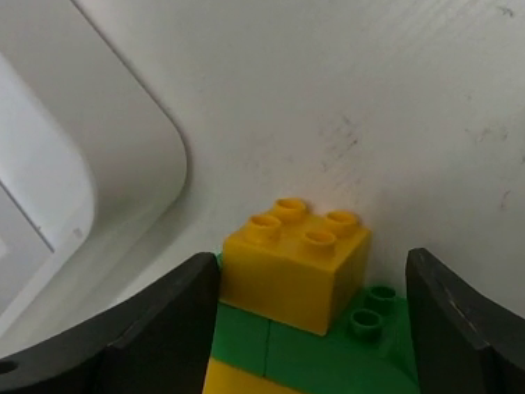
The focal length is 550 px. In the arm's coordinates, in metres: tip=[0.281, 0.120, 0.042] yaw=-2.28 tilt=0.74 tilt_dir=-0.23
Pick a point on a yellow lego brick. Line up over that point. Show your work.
Yellow lego brick: at (295, 262)
Spot straight below the gripper: (311, 261)
Error right in the image ~ 0.002 m
Error up in the image ~ 0.004 m
Image right, in the arm's axes = (cos(yaw), sin(yaw)) = (cos(-2.28), sin(-2.28)) = (-0.651, -0.759)
Image up, in the arm's axes = (-sin(yaw), cos(yaw)) = (0.759, -0.651)
Move = error right * image right + error up * image up = 0.002 * (-0.651, -0.759) + 0.004 * (0.759, -0.651) = (0.002, -0.004) m
Target = tip + move = (0.281, 0.120) + (0.002, -0.004) = (0.283, 0.116) m
Distance to move = sqrt(0.002**2 + (-0.004)**2) = 0.004 m
Lined up before moving (within 0.02 m)? 0.004 < 0.02, so yes
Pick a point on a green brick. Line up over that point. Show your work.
Green brick: at (240, 332)
Spot straight below the gripper: (311, 261)
Error right in the image ~ -0.016 m
Error up in the image ~ -0.018 m
Image right, in the arm's axes = (cos(yaw), sin(yaw)) = (cos(-2.28), sin(-2.28)) = (-0.651, -0.759)
Image up, in the arm's axes = (-sin(yaw), cos(yaw)) = (0.759, -0.651)
Move = error right * image right + error up * image up = -0.016 * (-0.651, -0.759) + (-0.018) * (0.759, -0.651) = (-0.003, 0.024) m
Target = tip + move = (0.281, 0.120) + (-0.003, 0.024) = (0.278, 0.144) m
Distance to move = sqrt((-0.003)**2 + 0.024**2) = 0.024 m
Lined up before moving (within 0.02 m)? 0.024 >= 0.02, so no
